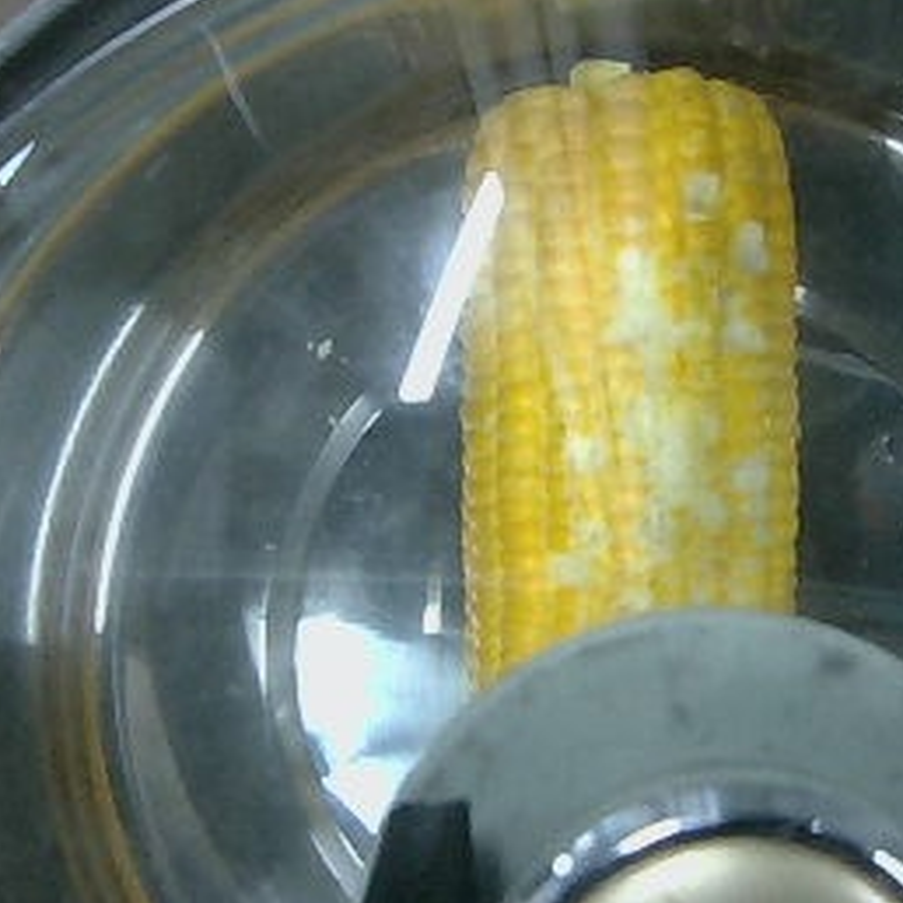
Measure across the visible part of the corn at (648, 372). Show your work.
True span ≈ 4.9 cm
Edge pixels: (467, 372), (796, 372)
Apparent span = 796 - 467 = 329 px
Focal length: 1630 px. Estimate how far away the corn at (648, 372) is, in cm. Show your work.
Distance = focal length * true span / apparent span = 1630 * 4.9 / 329 = 24.3 cm
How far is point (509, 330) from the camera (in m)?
0.236
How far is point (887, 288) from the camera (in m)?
0.272
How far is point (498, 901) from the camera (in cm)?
13.7
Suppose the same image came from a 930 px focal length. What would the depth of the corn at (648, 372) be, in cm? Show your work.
Distance = focal length * true span / apparent span = 930 * 4.9 / 329 = 13.9 cm
